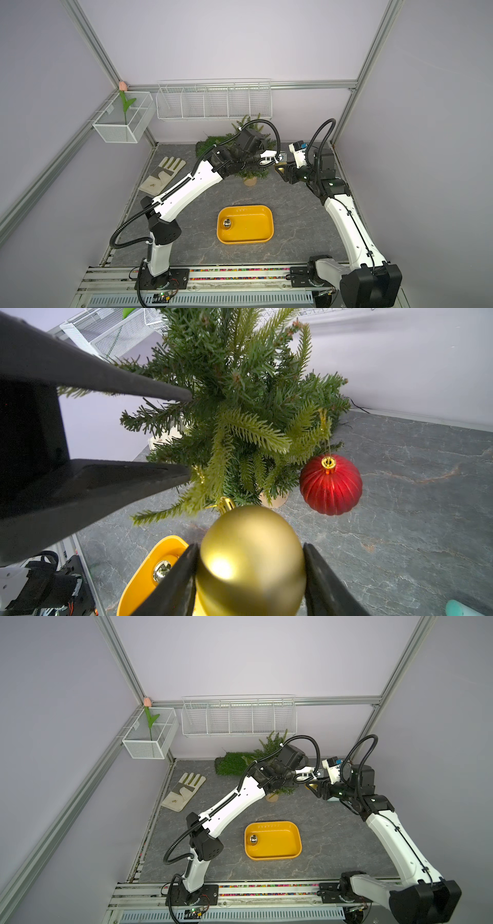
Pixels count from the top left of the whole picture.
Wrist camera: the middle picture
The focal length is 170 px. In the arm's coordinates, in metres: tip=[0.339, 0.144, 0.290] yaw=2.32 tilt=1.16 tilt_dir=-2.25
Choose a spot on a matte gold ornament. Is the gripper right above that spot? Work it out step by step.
Matte gold ornament: pixel (250, 564)
Spot straight below the gripper: (248, 556)
Error right in the picture: about 0.008 m
Error up in the picture: about -0.007 m
Picture right, in the arm's axes = (cos(yaw), sin(yaw)) = (cos(2.32), sin(2.32)) = (-0.681, 0.732)
Picture up, in the arm's axes = (-sin(yaw), cos(yaw)) = (-0.732, -0.681)
Move = error right * picture right + error up * picture up = 0.008 * (-0.681, 0.732) + (-0.007) * (-0.732, -0.681) = (0.000, 0.011) m
Target = tip + move = (0.339, 0.144) + (0.000, 0.011) = (0.339, 0.155) m
Length of the move = sqrt(0.000^2 + 0.011^2) = 0.011 m
Lined up (within 0.02 m)? 0.011 < 0.02, so yes
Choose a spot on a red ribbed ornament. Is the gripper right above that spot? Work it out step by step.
Red ribbed ornament: pixel (331, 485)
Spot straight below the gripper: (248, 556)
Error right in the picture: about 0.059 m
Error up in the picture: about 0.056 m
Picture right, in the arm's axes = (cos(yaw), sin(yaw)) = (cos(2.32), sin(2.32)) = (-0.681, 0.732)
Picture up, in the arm's axes = (-sin(yaw), cos(yaw)) = (-0.732, -0.681)
Move = error right * picture right + error up * picture up = 0.059 * (-0.681, 0.732) + 0.056 * (-0.732, -0.681) = (-0.081, 0.005) m
Target = tip + move = (0.339, 0.144) + (-0.081, 0.005) = (0.258, 0.149) m
Length of the move = sqrt((-0.081)^2 + 0.005^2) = 0.081 m
Lined up (within 0.02 m)? 0.081 >= 0.02, so no
